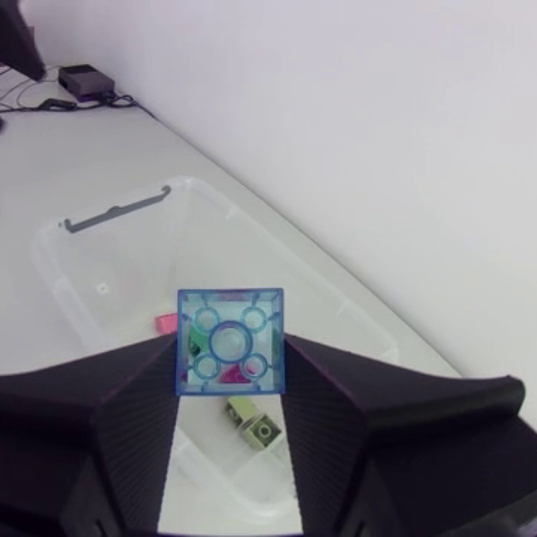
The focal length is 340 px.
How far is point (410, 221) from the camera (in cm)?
48.2
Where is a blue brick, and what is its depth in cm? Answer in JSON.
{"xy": [230, 342], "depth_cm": 9.8}
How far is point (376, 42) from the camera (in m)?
0.410
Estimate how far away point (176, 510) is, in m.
0.262
